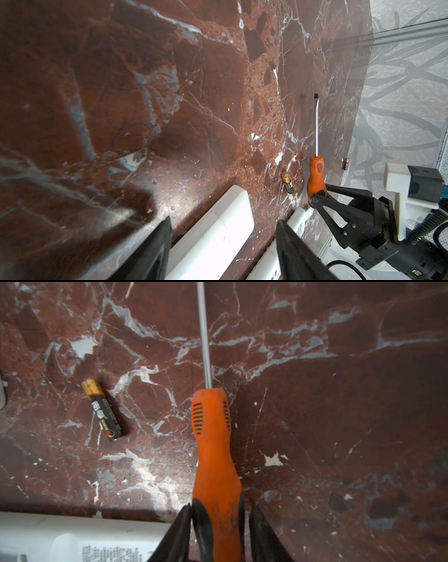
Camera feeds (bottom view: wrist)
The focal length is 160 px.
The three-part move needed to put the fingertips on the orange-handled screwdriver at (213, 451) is 0.2 cm to the left, 3.5 cm up and 0.9 cm forward.
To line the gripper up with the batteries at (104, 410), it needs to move 7.7 cm to the left.
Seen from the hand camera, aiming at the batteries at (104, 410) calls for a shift up.
